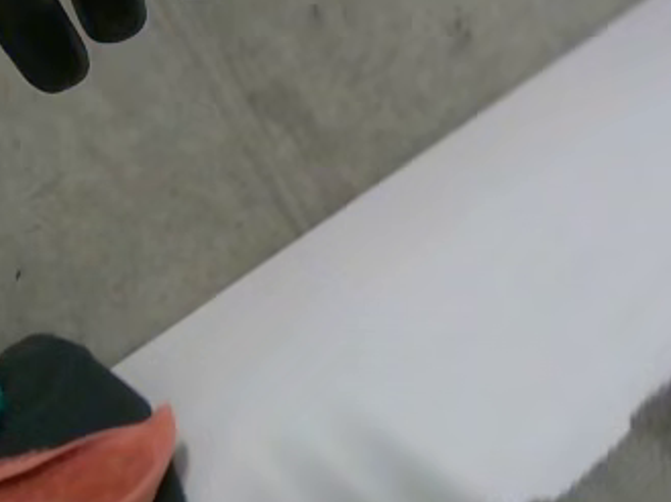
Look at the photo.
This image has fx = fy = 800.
Looking through the camera, the point at <378, 49> is about 69.0 cm away.
The distance between the lens and the point at <435, 23> is 70.6 cm.
Looking at the point at <43, 125> and the point at <488, 43>, what sits nearer the lens is the point at <43, 125>.
The estimated distance from the point at <435, 23> to the point at <76, 227> is 35.0 cm.
